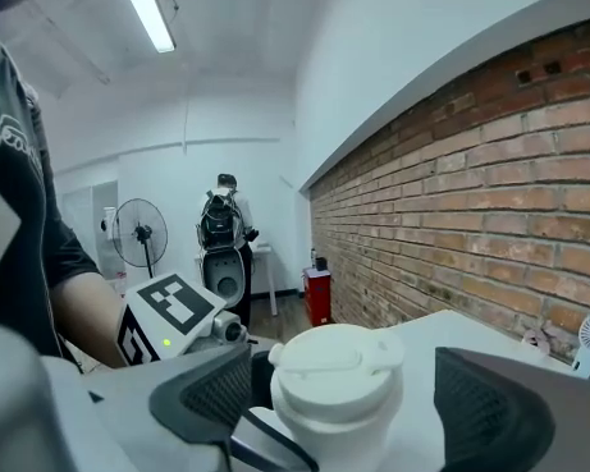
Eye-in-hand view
Q: Of the lid at <330, 365> and the spot at <245, 188>, which has the smaller depth?
A: the lid at <330, 365>
Q: Can you tell me which is farther away, the spot at <288, 244> or the spot at <458, 197>?
A: the spot at <288, 244>
Q: From the camera, how far is the spot at <280, 252>?
A: 2.5 meters
Q: What is the Euclidean distance between the spot at <280, 252> and the lid at <330, 365>?
A: 2.4 meters
Q: What is the distance between the camera and the spot at <329, 210>?
A: 1.7 meters
